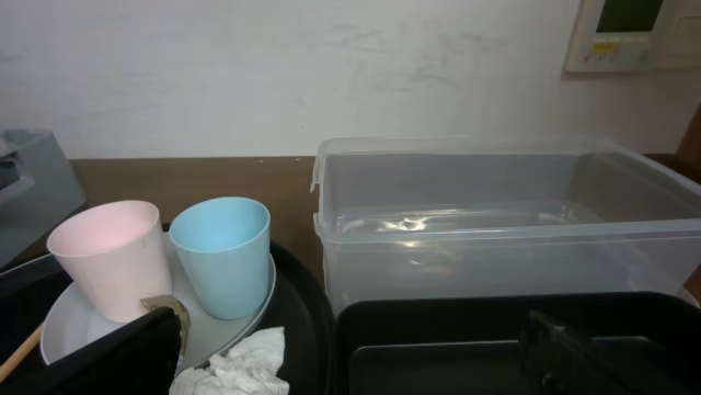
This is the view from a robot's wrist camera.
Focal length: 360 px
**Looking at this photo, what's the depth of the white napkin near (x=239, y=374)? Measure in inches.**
About 9.1 in from the camera.

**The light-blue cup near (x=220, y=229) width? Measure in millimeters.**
About 66 mm, judging by the image.

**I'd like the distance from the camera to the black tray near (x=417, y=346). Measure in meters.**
Approximately 0.286 m.

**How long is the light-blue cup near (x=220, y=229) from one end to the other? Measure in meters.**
close to 0.103 m

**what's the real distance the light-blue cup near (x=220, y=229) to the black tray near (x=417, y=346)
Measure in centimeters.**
About 19.6 cm, straight-line.

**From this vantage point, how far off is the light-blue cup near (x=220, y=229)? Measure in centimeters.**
I'd estimate 31.9 cm.

